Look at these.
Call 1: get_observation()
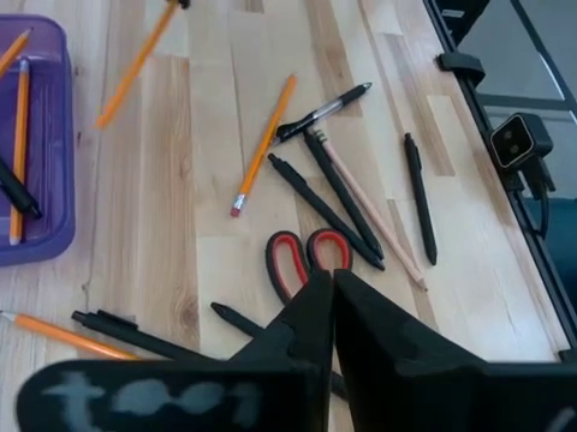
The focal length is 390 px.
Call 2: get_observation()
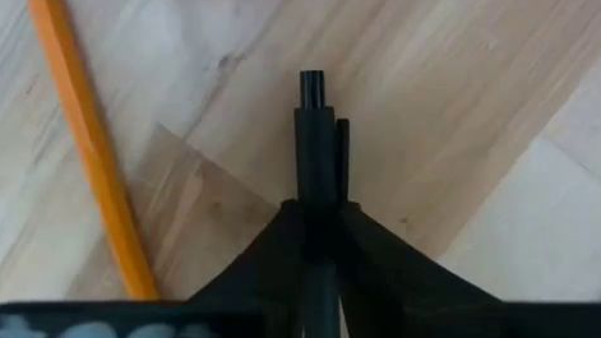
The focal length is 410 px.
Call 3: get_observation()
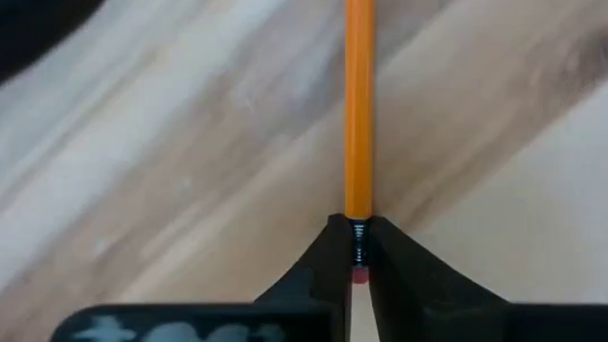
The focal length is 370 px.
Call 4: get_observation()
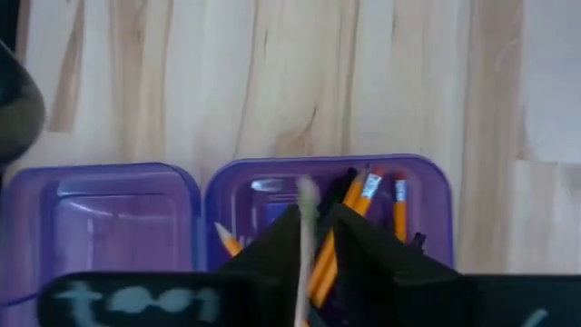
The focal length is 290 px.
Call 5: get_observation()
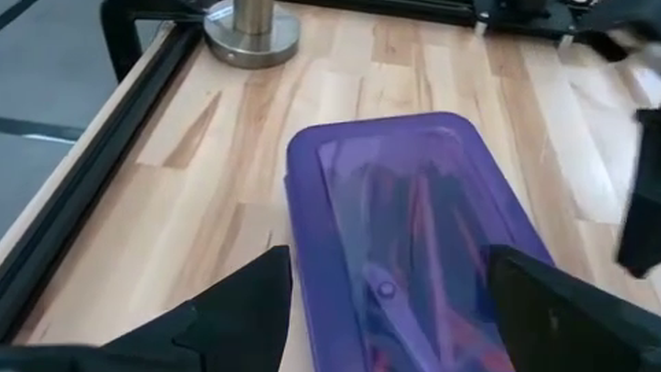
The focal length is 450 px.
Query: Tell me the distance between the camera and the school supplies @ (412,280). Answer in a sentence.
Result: I'd estimate 23.1 cm.
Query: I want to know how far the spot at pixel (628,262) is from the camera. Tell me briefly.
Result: About 21.2 cm from the camera.
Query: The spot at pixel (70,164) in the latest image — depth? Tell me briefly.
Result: Roughly 32.9 cm from the viewpoint.
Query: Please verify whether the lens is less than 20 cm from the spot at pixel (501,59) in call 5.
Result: no
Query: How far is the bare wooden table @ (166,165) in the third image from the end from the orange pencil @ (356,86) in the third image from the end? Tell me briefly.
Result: 6.2 cm or so.
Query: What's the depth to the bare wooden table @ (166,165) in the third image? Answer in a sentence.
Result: The depth is 11.5 cm.
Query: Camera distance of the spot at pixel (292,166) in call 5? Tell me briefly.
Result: 28.1 cm or so.
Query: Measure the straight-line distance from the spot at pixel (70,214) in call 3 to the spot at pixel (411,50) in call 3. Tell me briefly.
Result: About 11.8 cm apart.
